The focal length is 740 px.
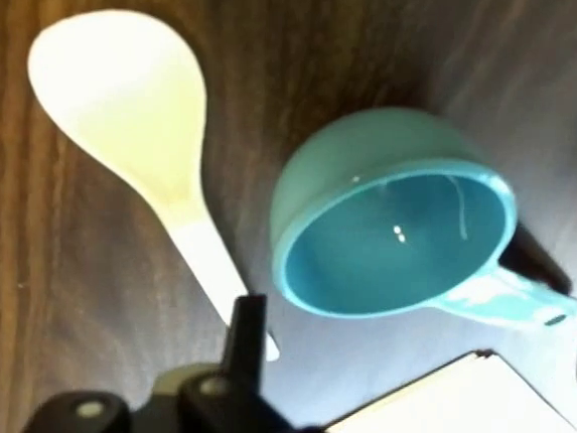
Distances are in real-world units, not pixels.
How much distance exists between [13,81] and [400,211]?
0.10 metres

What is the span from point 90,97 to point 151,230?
2.08 inches

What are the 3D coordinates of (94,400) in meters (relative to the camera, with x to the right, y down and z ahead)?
(-0.030, 0.028, 0.112)

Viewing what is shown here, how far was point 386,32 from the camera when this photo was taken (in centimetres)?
18.1

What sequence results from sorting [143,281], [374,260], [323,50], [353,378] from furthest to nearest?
[353,378], [143,281], [374,260], [323,50]

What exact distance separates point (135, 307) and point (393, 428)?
0.436 ft

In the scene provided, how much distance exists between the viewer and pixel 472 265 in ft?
0.66

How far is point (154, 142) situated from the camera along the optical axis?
18.3cm

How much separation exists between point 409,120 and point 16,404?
0.18 m

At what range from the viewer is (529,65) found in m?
0.19

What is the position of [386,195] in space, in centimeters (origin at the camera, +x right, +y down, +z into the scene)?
(2.7, -0.6, 20.3)

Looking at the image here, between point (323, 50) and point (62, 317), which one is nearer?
point (323, 50)

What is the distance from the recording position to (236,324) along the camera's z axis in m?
0.14

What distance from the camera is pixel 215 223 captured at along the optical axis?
0.709ft

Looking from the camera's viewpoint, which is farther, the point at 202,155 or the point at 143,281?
the point at 143,281

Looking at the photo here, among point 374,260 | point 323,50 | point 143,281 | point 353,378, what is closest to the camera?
point 323,50

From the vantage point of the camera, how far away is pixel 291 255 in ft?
0.60

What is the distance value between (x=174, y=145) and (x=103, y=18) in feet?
0.12

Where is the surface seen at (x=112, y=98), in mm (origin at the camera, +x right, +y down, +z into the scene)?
(-41, -27, 173)

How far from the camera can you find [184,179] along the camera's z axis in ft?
0.63

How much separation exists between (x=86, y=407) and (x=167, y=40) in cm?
8.7

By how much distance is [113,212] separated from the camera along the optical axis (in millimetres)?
209
